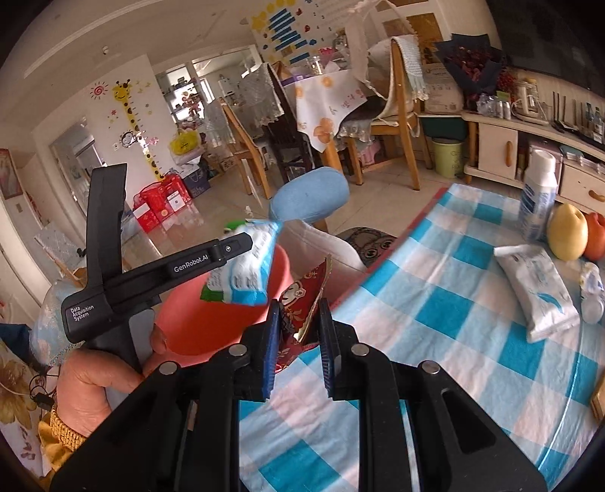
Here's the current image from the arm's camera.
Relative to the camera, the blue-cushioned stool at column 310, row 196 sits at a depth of 61 cm.
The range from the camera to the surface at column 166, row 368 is 6 cm.
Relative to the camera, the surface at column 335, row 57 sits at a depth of 102 cm.
